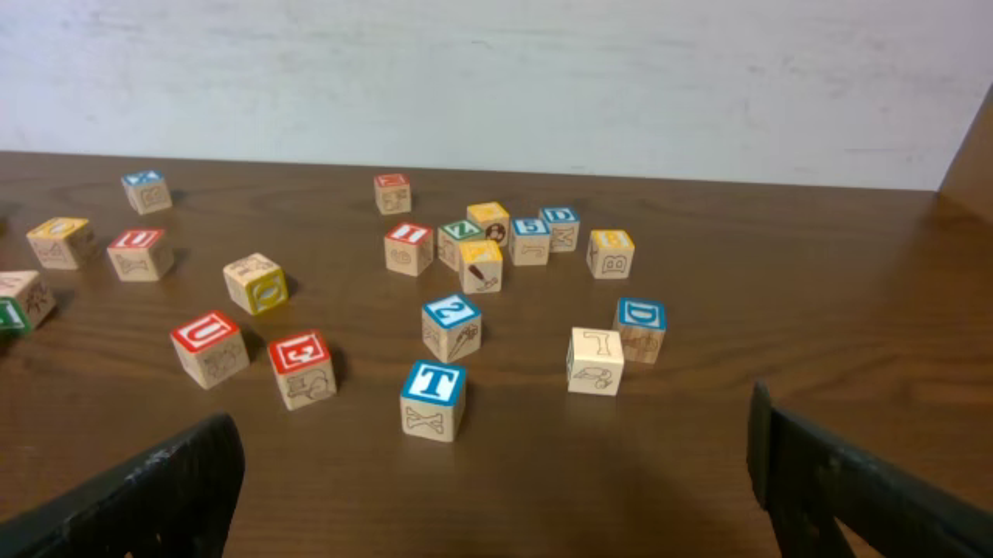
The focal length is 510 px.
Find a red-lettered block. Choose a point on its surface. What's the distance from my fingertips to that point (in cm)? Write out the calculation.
Where the fingertips would meet: pixel (490, 461), depth: about 9.5 cm
Red-lettered block: pixel (208, 341), depth: about 29.6 cm
Ahead = object depth - fingertip depth = 29.6 - 9.5 = 20.1 cm
Right of the fingertips: about -16.7 cm
Down from the fingertips: about 0.4 cm
Straight-line distance = sqrt(ahead^2 + right^2 + down^2) = sqrt(20.1^2 + (-16.7)^2 + 0.4^2) = 26.1 cm
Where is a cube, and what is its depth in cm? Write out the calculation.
Position in the image: (432, 397)
Opposite edges: (426, 437), (438, 363)
Size in pixels = sqrt((438 - 426)^2 + (437 - 363)^2) = 75 px
Physical size: about 4.1 cm
Depth = focal length * physical size / size in pixels = 510 * 4.1 / 75 = 27.9 cm
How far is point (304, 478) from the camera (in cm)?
26.0
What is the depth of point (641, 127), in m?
0.587
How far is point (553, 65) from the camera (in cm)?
54.7
